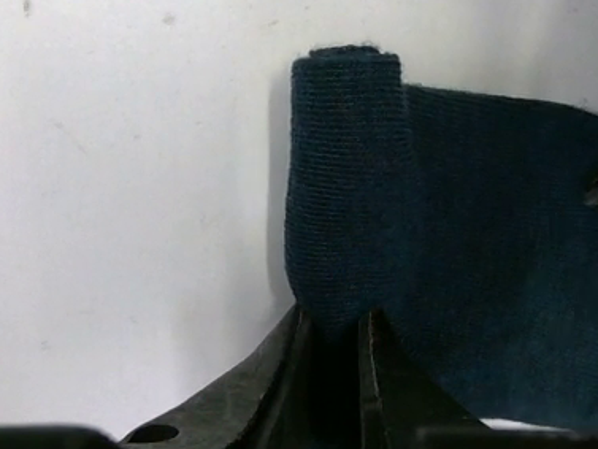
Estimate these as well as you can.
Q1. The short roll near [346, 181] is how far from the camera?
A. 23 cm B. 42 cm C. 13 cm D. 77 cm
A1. C

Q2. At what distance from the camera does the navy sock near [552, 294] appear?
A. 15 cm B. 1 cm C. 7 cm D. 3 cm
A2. A

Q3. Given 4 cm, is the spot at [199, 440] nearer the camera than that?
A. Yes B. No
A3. B

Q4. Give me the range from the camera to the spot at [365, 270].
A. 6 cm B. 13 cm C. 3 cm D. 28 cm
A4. B

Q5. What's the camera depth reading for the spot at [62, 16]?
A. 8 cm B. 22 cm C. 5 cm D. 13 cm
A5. D

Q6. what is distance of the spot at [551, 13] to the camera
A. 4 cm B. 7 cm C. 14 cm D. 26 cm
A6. C

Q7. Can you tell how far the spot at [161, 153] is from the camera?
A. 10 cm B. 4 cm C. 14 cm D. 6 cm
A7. C

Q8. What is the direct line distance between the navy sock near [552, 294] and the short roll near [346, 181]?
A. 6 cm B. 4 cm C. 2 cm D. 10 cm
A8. A

